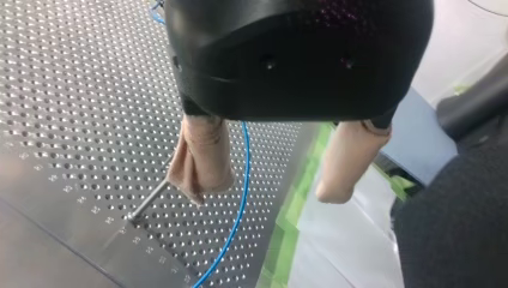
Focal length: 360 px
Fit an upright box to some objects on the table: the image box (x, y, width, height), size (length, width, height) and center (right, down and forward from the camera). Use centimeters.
- metal rod: [128, 179, 41, 43]; [1.1, 0.6, 8.9]; [-12.8, 7.0, 43.9] cm

